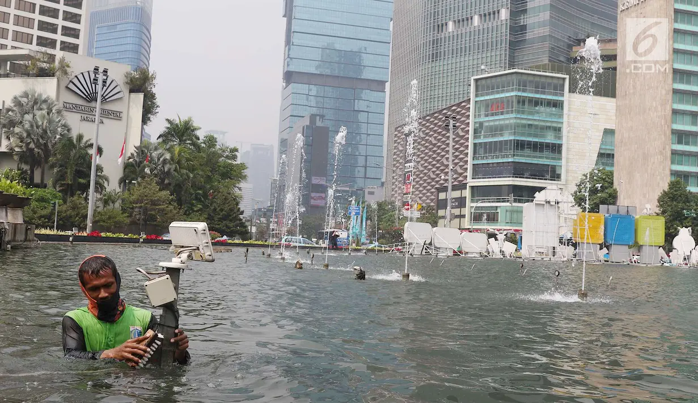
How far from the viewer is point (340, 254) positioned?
6347 cm

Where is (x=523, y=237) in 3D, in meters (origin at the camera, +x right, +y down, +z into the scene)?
(17.42, 3.60, 63.09)

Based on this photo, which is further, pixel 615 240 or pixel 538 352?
pixel 615 240

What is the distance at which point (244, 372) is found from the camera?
279 inches

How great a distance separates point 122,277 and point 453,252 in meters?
54.1

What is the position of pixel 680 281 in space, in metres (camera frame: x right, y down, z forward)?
(16.82, 4.07, 31.97)

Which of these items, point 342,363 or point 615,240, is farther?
point 615,240

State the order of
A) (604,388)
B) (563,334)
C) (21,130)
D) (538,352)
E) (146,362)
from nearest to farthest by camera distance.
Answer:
(146,362) → (604,388) → (538,352) → (563,334) → (21,130)

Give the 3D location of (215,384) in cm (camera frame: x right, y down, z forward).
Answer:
(-136, 186, 641)

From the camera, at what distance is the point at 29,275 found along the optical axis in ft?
57.8

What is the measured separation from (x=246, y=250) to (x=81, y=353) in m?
30.9

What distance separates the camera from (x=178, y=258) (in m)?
6.20

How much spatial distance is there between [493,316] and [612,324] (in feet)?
8.00

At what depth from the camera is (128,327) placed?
589 cm

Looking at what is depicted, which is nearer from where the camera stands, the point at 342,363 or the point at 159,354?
the point at 159,354

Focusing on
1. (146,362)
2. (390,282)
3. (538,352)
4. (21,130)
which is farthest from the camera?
(21,130)

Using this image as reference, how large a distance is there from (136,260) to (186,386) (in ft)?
74.0

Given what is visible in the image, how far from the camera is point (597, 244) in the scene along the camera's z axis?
63.4 metres

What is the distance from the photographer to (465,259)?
2312 inches

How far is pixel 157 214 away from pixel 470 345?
2042 inches

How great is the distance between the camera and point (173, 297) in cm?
586

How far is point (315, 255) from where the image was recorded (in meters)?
52.6

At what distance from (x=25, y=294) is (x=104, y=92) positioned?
57632 mm
